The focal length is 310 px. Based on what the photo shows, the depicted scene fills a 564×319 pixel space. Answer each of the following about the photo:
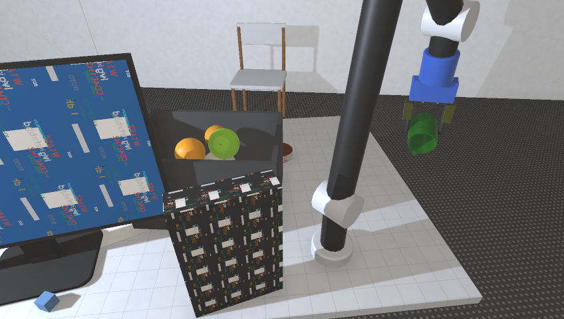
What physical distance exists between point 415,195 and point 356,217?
1.577m

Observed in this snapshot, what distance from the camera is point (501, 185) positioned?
6.965 ft

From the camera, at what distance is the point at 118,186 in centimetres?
64.5

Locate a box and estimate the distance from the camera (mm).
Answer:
(227, 238), 520 mm

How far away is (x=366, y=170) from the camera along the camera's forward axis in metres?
1.010

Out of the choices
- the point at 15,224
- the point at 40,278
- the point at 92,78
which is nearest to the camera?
the point at 92,78

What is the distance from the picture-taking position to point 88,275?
67.9 centimetres

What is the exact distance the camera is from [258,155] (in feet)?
3.115

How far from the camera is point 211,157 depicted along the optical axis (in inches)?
34.01

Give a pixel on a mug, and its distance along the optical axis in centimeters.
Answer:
(422, 140), 87.3 centimeters

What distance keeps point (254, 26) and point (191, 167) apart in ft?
7.197

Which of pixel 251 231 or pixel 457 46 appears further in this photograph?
pixel 457 46

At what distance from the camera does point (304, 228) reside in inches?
31.64

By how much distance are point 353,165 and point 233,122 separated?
1.428 ft

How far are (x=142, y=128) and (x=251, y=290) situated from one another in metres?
0.387

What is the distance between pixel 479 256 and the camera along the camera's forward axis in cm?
163.8

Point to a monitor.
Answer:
(70, 168)

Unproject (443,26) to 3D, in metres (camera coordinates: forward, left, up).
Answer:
(0.612, -0.323, 0.266)

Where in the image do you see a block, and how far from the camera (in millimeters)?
[46, 302], 613 millimeters

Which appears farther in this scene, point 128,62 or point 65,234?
point 65,234

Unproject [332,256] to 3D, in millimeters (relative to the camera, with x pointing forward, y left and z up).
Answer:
(689, -115, -218)
